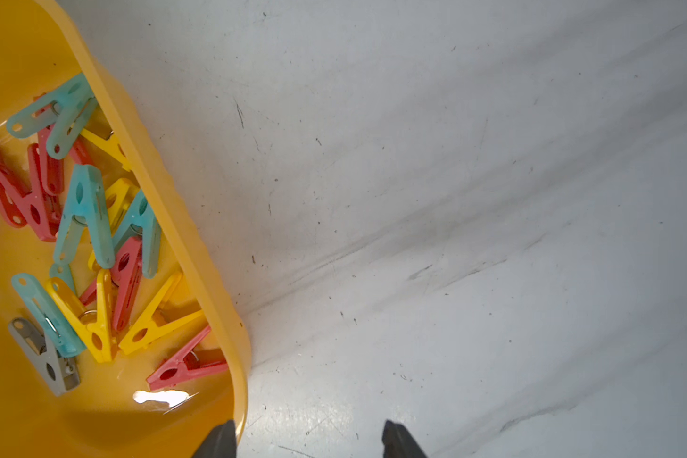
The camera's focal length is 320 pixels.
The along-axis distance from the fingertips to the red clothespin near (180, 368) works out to 8.5 cm.
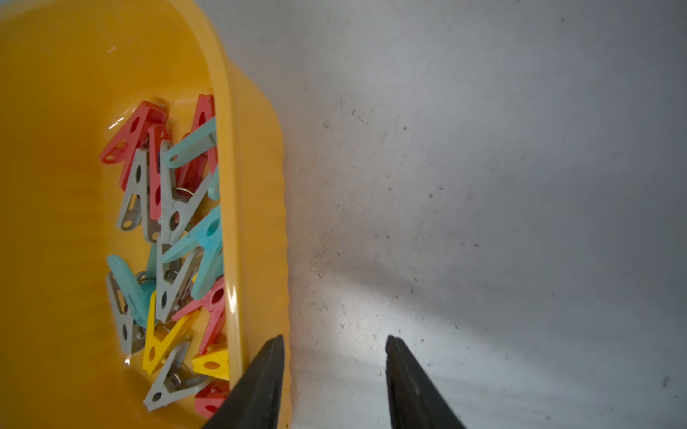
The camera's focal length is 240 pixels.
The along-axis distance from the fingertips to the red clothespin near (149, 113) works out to 10.4 cm.
